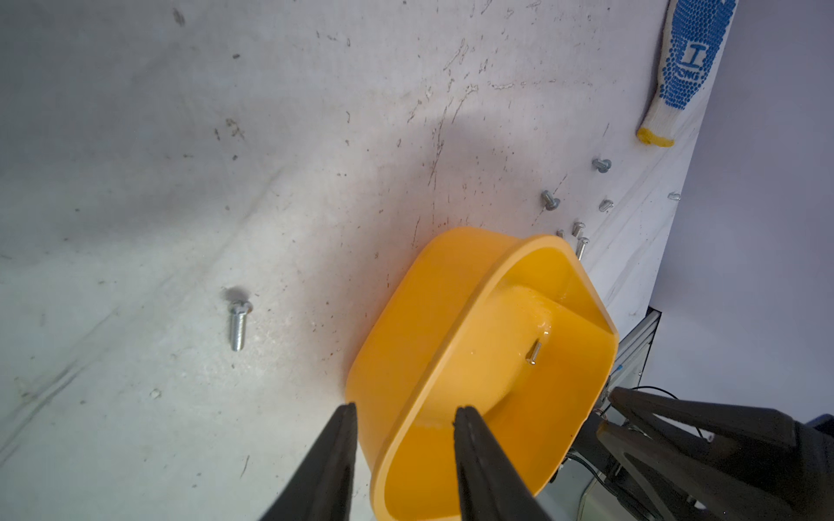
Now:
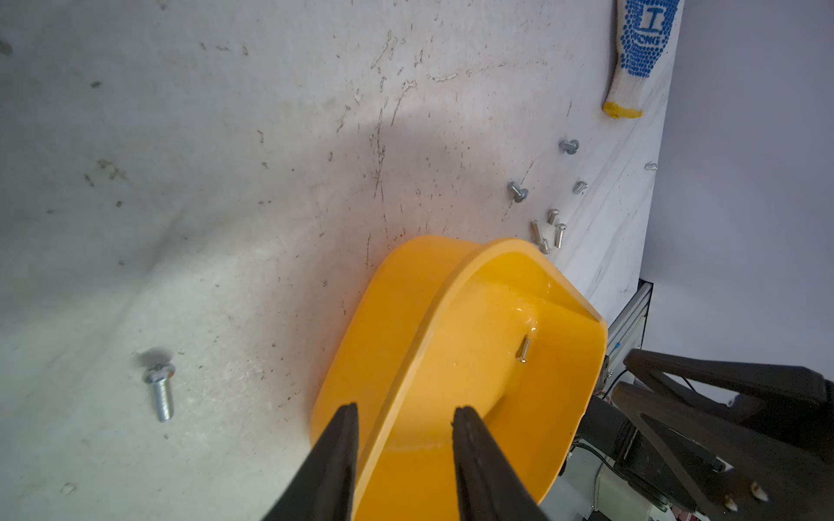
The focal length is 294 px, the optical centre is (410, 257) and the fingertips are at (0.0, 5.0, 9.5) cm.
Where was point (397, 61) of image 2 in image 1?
[465, 66]
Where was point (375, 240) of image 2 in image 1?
[422, 224]
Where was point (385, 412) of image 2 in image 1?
[423, 383]
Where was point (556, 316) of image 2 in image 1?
[570, 323]
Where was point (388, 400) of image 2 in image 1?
[427, 371]
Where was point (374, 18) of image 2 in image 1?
[453, 25]
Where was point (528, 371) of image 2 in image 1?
[535, 373]
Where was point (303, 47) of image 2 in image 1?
[393, 44]
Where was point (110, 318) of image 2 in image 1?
[211, 253]
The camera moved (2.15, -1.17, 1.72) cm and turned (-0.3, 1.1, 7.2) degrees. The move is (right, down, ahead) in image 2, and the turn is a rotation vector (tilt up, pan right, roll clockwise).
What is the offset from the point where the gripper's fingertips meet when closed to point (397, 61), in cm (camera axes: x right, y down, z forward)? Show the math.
Same point in image 1: (465, 66)
Lens distortion: small
Without the rotation = (465, 66) rotated by (0.3, -1.1, -7.2) degrees = (435, 59)
Shift in x = 435 - 397 = 38 px
Pixels from centre = 435 - 410 = 25 px
Depth = (focal length · move right - pixels from centre · move ahead) / shift = (294 · 2.15 - 25 · 1.72) / 38 = (632.1 - 43) / 38 = 589.1 / 38 = 15.5 cm
Right of the camera ≈ -0.7 cm
Down from the camera ≈ -9.7 cm
Offset = (right, down, depth) - fingertips = (-0.7, -9.7, 15.5) - (0.0, 5.0, 9.5) = (-0.7, -14.7, 6.0) cm
Would closing now pinch that exact spot? no
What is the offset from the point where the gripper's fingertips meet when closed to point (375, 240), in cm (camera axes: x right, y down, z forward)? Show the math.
Same point in image 1: (422, 224)
Lens distortion: small
Without the rotation = (422, 224) rotated by (0.3, -1.1, -7.2) degrees = (412, 222)
Shift in x = 412 - 375 = 37 px
Pixels from centre = 412 - 410 = 2 px
Depth = (focal length · move right - pixels from centre · move ahead) / shift = (294 · 2.15 - 2 · 1.72) / 37 = (632.1 - 3.44) / 37 = 628.66 / 37 = 17.0 cm
Right of the camera = (x - centre x) · depth / focal length = (375 - 410) · 17.0 / 294 = -2.0 cm
Down from the camera = (y - centre y) · depth / focal length = (240 - 257) · 17.0 / 294 = -1.0 cm
Offset = (right, down, depth) - fingertips = (-2.0, -1.0, 17.0) - (0.0, 5.0, 9.5) = (-2.0, -6.0, 7.5) cm
Would closing now pinch that exact spot? no
